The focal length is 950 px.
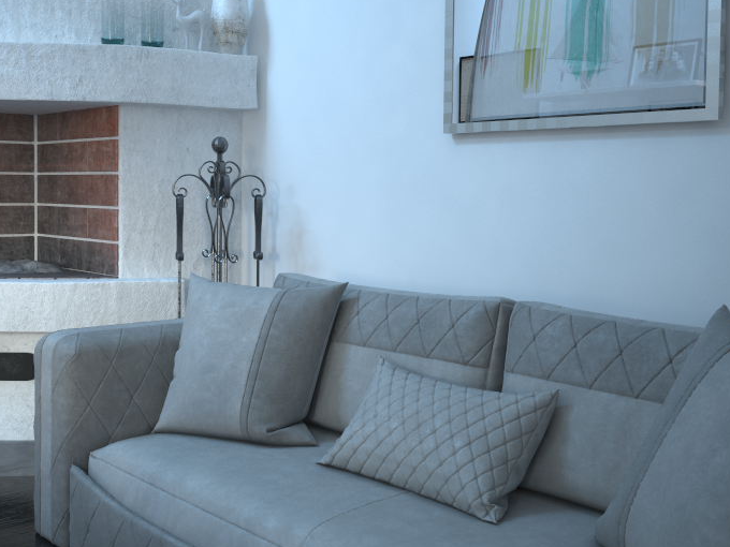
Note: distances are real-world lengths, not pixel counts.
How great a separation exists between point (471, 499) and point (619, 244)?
1.07 metres

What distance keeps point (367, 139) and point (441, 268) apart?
0.60 metres

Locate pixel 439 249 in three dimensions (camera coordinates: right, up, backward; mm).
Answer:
(258, 85, -3325)

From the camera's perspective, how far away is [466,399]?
2.22 m

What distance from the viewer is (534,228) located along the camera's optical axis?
3027 mm

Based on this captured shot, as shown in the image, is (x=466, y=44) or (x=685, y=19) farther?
(x=466, y=44)

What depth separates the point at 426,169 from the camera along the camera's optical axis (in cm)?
335

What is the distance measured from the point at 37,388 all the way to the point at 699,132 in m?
2.01

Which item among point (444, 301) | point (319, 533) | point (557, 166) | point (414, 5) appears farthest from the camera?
point (414, 5)

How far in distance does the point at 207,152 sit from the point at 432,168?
3.80ft

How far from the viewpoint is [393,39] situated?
343cm

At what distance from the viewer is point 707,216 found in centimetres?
261

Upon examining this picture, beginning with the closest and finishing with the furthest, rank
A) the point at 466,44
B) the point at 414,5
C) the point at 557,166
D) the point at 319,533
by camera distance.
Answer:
the point at 319,533, the point at 557,166, the point at 466,44, the point at 414,5

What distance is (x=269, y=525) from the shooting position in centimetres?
209

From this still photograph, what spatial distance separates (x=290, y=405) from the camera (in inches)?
102

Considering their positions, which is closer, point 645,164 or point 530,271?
point 645,164

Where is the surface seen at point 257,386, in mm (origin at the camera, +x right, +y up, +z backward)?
(-293, -306, -2587)

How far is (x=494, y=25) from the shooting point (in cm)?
305

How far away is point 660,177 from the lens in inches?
106

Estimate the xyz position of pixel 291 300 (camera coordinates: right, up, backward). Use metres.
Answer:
(-0.21, -0.08, -2.68)

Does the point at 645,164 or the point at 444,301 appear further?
the point at 645,164

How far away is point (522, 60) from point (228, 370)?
4.35 ft

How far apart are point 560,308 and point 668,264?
0.55 meters
